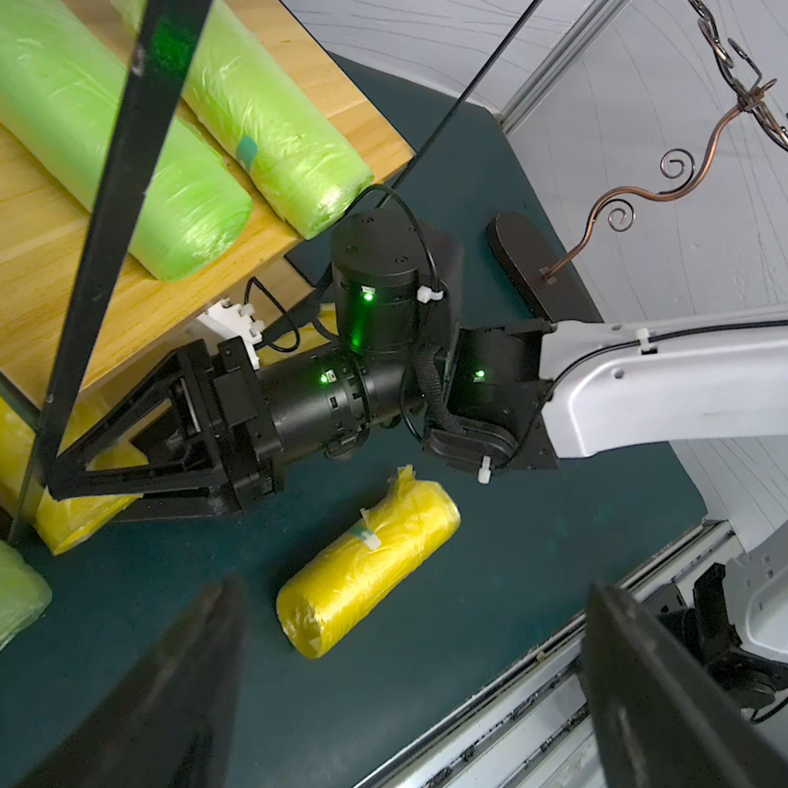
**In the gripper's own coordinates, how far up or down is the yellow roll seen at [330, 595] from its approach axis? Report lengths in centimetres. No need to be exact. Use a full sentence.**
The TCP, moving up or down in the end effector's frame to center on the yellow roll seen at [330, 595], needs to go 20 cm down.

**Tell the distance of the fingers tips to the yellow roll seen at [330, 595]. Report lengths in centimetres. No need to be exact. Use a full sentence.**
From the end effector fingertips to the yellow roll seen at [330, 595] it is 26 cm.

